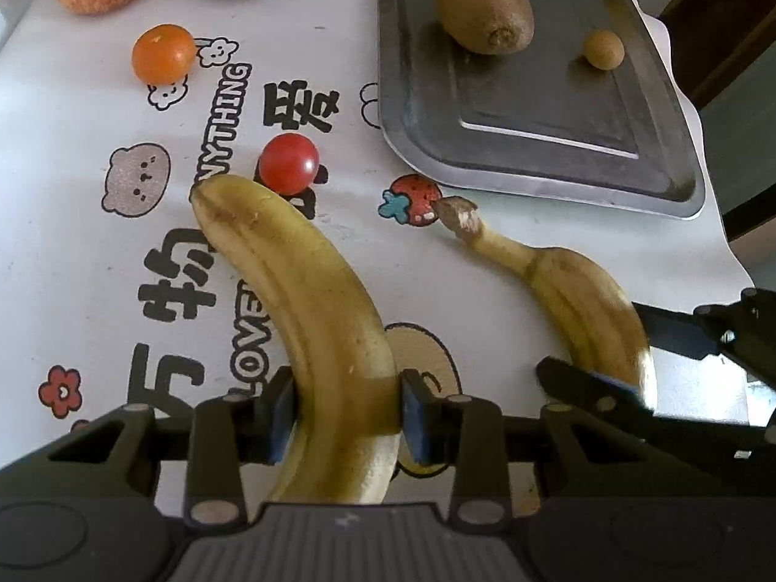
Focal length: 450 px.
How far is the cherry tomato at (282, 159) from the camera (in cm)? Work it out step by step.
True span ≈ 2.5 cm
Edges: (263, 148), (315, 178)
Span in pixels = sqrt((315 - 263)^2 + (178 - 148)^2) = 60 px
Distance = focal length * true span / span in pixels = 450 * 2.5 / 60 = 18.8 cm
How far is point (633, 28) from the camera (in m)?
0.253
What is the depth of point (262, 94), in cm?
20.9
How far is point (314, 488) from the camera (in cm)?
12.2
